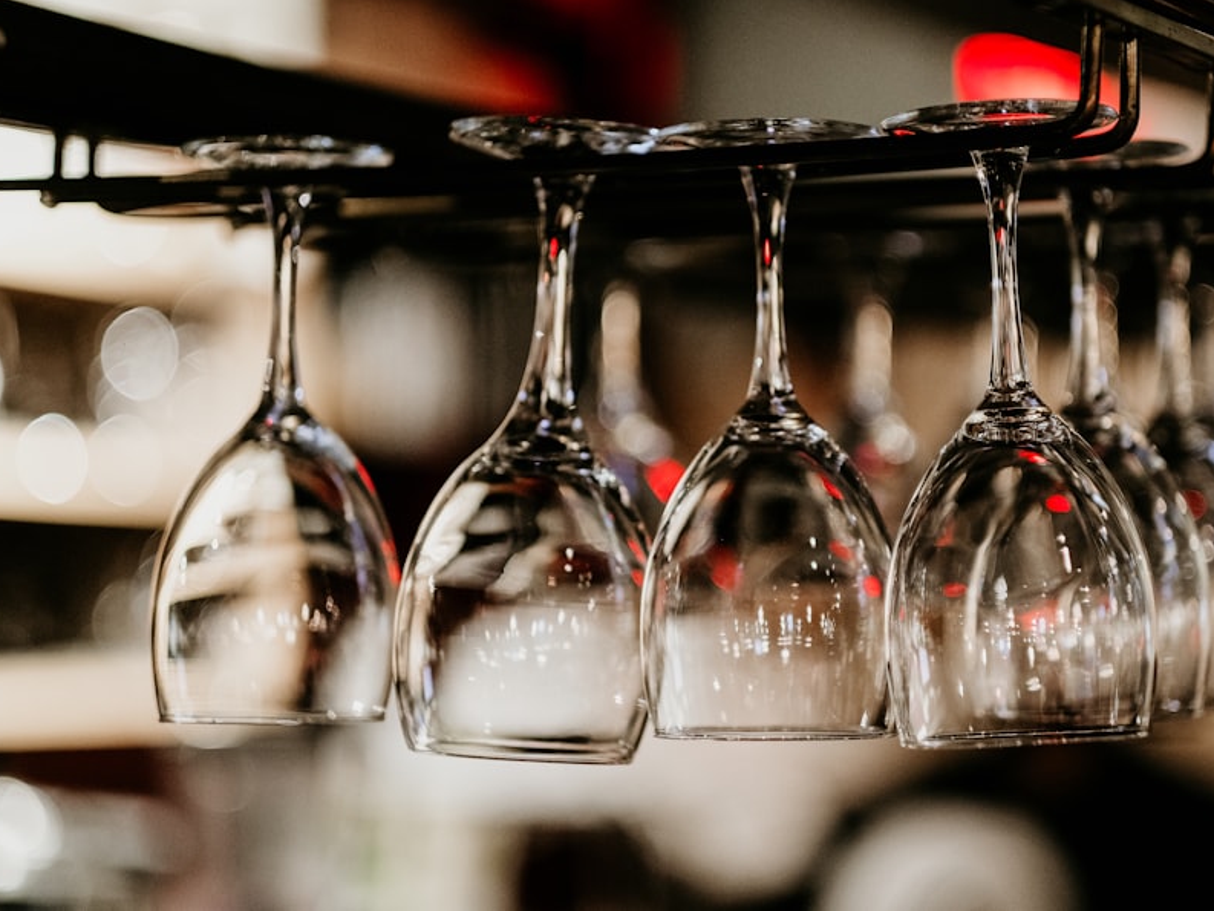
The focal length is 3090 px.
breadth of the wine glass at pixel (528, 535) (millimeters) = 67
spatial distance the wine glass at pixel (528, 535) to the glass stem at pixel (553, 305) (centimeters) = 7
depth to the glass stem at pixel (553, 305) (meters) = 0.96
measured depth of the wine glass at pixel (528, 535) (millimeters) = 933
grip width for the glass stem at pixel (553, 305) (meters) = 0.01
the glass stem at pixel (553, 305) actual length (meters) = 0.08
